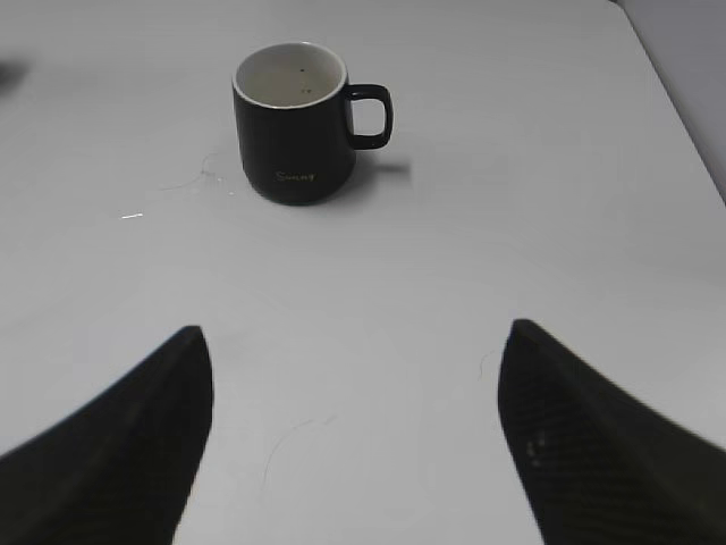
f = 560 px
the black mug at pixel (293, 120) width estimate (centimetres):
11
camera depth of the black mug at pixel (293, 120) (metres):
0.37
